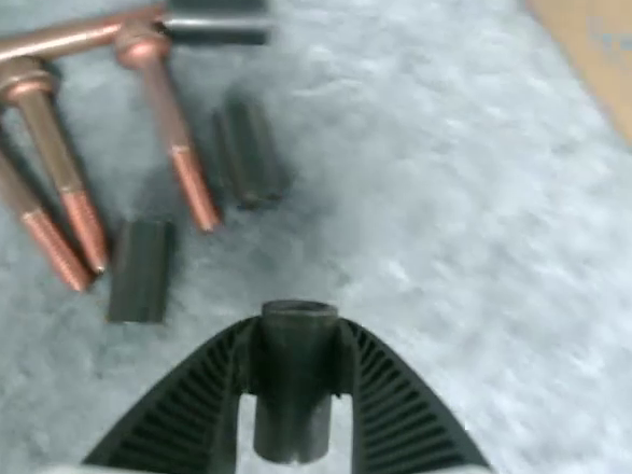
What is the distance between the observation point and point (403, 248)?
0.17 meters

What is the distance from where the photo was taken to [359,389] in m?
0.10

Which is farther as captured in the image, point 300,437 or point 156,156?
point 156,156

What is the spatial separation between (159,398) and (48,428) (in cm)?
9.6

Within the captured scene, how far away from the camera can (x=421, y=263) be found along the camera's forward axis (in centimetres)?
17.4

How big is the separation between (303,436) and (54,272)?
0.350 feet

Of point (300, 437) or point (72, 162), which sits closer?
point (300, 437)

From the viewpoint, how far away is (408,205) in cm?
17.6

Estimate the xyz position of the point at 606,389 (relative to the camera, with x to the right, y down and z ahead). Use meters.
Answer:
(0.105, 0.055, 0.174)

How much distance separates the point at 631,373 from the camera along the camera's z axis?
0.575 feet

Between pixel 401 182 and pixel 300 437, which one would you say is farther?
pixel 401 182

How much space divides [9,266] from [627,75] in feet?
0.73

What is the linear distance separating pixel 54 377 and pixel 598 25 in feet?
0.72

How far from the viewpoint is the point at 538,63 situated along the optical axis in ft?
0.61

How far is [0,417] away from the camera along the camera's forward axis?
158 millimetres

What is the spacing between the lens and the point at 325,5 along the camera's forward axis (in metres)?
0.18

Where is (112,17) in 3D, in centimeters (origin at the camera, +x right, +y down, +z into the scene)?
(-7.0, -7.6, 17.1)

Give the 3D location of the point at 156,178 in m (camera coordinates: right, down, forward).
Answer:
(-0.056, -0.020, 0.171)

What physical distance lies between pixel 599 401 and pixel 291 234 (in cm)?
12.6

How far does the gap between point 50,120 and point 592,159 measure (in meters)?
0.20

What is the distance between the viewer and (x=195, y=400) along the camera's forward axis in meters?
0.09
